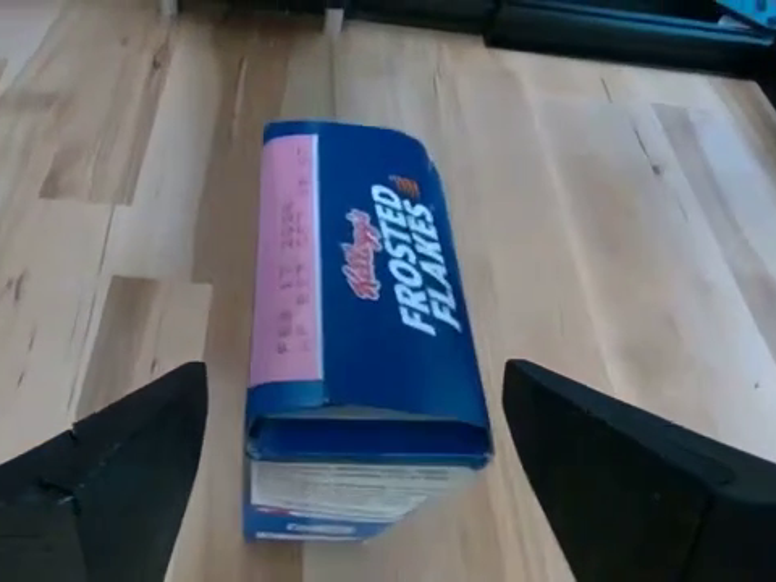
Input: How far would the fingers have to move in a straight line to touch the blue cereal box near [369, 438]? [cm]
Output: 3 cm
